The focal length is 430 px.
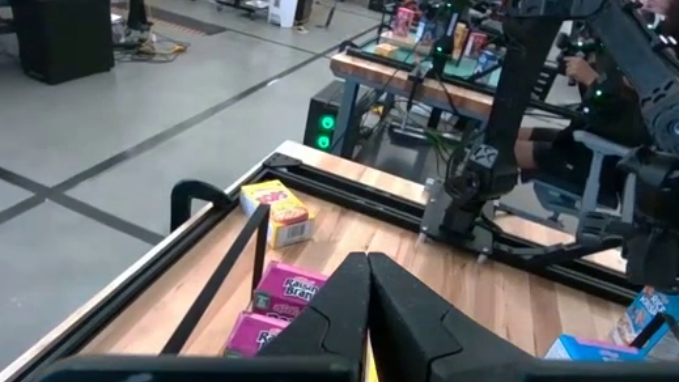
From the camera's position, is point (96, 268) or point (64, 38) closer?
point (96, 268)

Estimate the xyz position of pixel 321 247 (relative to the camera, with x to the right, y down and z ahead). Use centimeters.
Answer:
(-3.0, 9.1, 67.6)

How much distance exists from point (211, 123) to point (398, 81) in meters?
1.805

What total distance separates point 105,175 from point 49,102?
3.538ft

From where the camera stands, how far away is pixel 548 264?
2.339ft

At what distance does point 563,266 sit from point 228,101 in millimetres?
3159

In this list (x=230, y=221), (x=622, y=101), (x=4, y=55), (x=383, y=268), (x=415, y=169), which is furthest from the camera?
(x=4, y=55)

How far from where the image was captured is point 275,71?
435.7 centimetres

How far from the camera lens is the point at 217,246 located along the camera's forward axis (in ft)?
2.067

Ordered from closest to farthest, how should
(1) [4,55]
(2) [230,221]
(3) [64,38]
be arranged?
(2) [230,221], (3) [64,38], (1) [4,55]

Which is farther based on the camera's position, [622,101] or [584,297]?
[622,101]

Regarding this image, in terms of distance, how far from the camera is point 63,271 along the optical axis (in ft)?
5.508

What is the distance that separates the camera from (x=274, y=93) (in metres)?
3.845

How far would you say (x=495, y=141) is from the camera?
66.0cm

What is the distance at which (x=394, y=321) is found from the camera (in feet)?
0.250

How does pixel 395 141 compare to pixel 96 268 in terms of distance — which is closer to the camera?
pixel 96 268

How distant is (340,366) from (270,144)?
9.864 ft

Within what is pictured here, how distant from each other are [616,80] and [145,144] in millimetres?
2508

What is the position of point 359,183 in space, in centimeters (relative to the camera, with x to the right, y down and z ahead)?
(3.8, -1.4, 83.3)

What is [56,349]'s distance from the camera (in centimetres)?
42.4

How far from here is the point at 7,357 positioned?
1339 millimetres

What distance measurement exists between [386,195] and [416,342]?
750 mm

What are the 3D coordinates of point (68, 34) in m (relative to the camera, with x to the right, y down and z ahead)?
(-1.991, -1.148, 3.073)
